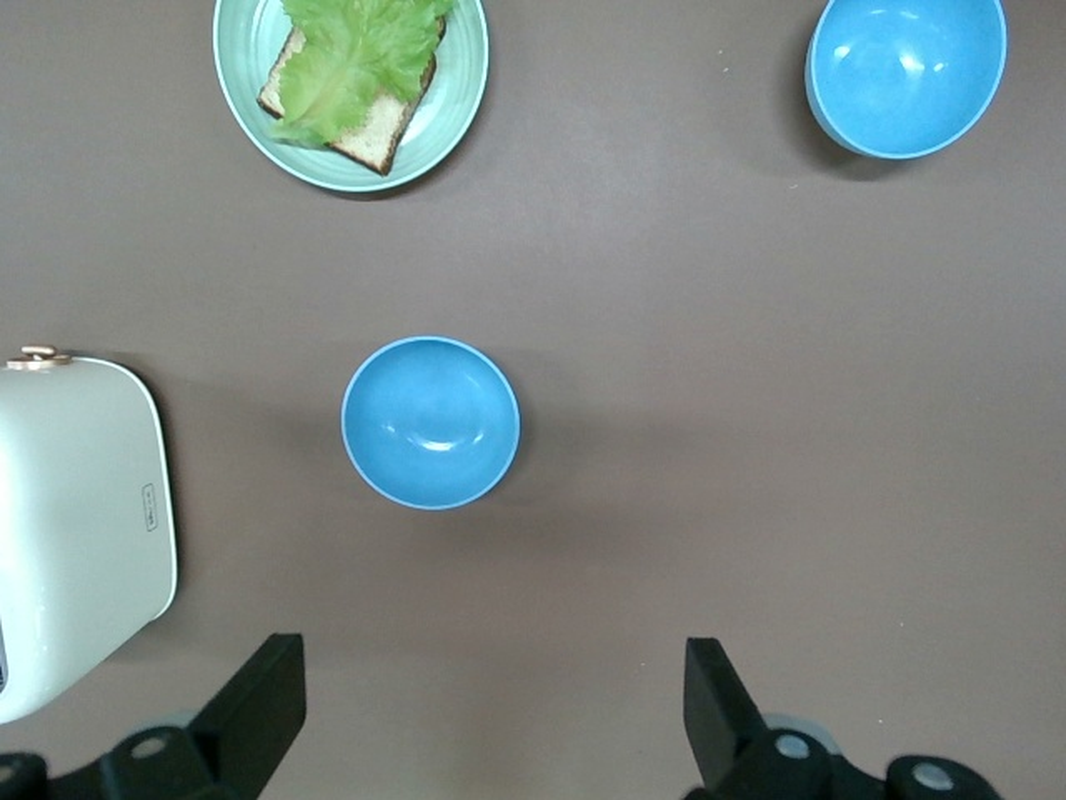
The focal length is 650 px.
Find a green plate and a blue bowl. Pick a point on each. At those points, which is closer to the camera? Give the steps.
Green plate: at (250, 25), depth ≈ 47.5 cm
Blue bowl: at (427, 409), depth ≈ 53.3 cm
Depths: 47.5 < 53.3
Answer: green plate
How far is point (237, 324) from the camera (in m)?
0.528
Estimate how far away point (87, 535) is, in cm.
43.9
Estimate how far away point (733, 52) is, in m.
0.489
